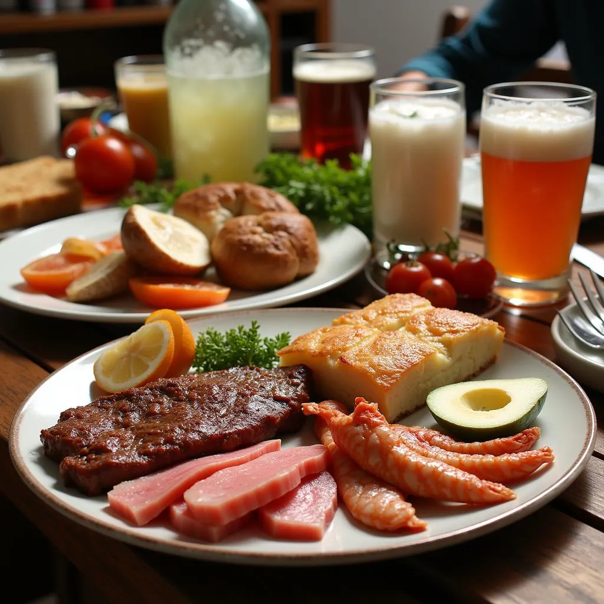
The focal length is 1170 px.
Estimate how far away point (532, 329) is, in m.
0.745
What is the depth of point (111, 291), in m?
0.776
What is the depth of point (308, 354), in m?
0.649
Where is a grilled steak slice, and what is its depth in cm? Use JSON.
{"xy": [175, 423], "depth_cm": 58.4}
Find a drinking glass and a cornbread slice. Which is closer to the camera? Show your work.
Drinking glass: pixel (534, 183), depth ≈ 76.5 cm
Cornbread slice: pixel (396, 354), depth ≈ 63.3 cm
Compare the depths: 63.3 < 76.5
Answer: cornbread slice
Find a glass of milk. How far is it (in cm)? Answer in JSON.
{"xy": [416, 163], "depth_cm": 83.9}
